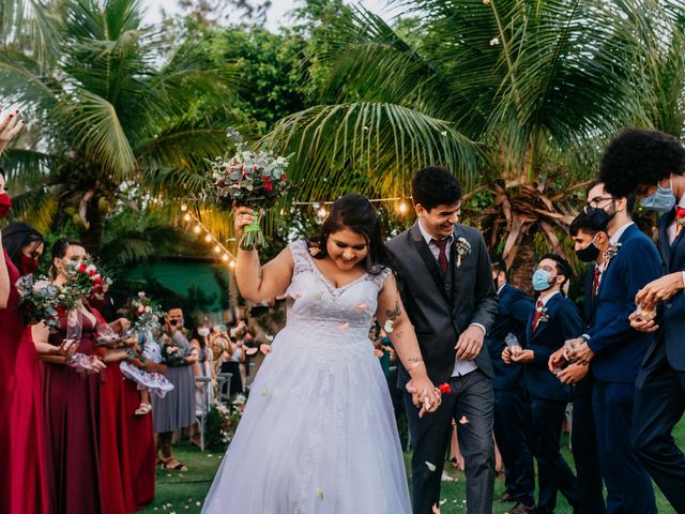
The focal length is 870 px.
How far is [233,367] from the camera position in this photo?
704 inches

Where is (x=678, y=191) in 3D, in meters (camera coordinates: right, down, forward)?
(1.90, -0.37, 4.93)

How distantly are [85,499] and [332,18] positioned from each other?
729 cm

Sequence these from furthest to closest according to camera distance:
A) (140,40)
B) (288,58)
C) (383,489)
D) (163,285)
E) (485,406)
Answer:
1. (163,285)
2. (288,58)
3. (140,40)
4. (485,406)
5. (383,489)

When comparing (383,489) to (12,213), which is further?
(12,213)

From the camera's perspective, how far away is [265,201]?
16.2ft

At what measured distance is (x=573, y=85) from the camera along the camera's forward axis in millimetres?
10484

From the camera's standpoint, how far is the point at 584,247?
21.5 ft

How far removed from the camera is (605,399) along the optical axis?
18.9ft

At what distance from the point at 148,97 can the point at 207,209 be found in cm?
249

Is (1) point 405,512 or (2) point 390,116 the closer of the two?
(1) point 405,512

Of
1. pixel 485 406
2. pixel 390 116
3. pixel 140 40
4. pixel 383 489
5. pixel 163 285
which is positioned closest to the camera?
pixel 383 489

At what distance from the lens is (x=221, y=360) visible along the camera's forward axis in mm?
17344

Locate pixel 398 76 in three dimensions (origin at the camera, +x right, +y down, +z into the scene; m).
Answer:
(0.76, -2.44, 11.75)

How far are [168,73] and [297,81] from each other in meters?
4.40

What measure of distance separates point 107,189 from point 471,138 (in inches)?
303

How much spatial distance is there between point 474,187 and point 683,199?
6325 mm

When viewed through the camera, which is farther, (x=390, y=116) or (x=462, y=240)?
(x=390, y=116)

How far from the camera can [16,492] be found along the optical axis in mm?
5375

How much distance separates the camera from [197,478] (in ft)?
33.9

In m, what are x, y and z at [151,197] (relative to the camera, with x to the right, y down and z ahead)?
(-3.64, -1.13, 16.59)

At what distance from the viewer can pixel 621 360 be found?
5.73 metres

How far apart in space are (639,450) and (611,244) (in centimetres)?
157
